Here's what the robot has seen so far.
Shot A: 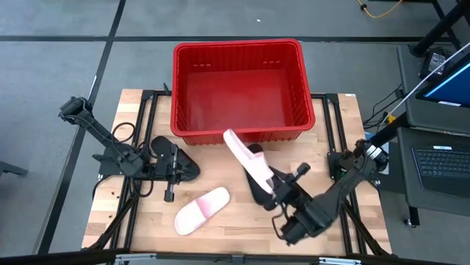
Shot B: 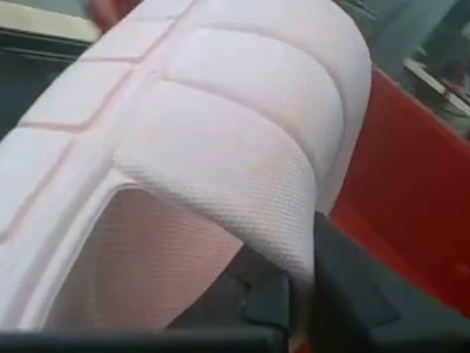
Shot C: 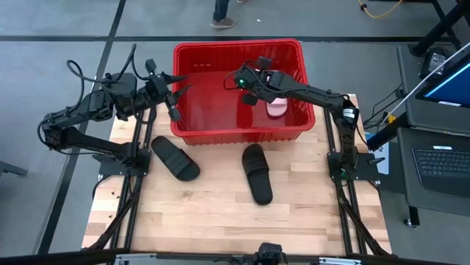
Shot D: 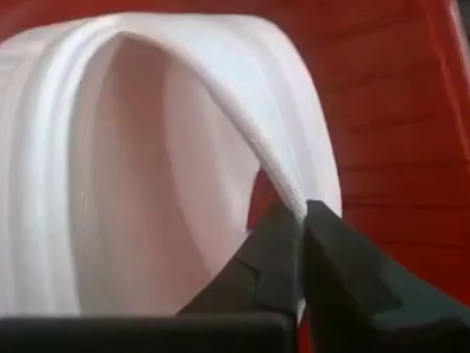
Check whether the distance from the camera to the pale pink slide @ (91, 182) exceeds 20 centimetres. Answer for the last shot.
Nope

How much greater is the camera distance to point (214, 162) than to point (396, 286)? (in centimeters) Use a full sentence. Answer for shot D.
Seen from the camera, point (214, 162) lies further off than point (396, 286) by about 7.5 centimetres.

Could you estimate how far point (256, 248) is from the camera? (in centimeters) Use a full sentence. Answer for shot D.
Along the camera's viewing axis, point (256, 248) is 8.0 centimetres out.

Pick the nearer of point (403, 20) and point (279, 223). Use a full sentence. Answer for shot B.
Between point (403, 20) and point (279, 223), the one closer to the camera is point (279, 223).

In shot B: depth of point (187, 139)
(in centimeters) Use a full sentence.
The depth of point (187, 139) is 8.6 centimetres.

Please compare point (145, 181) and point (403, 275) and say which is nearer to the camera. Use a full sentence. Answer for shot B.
Measured from the camera, the closer of point (145, 181) and point (403, 275) is point (145, 181).

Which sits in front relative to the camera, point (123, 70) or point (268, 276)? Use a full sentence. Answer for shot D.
Checking point (123, 70) against point (268, 276), the one with less depth is point (268, 276).

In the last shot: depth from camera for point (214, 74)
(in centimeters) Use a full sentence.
The camera's distance to point (214, 74) comes out to 10.8 centimetres.

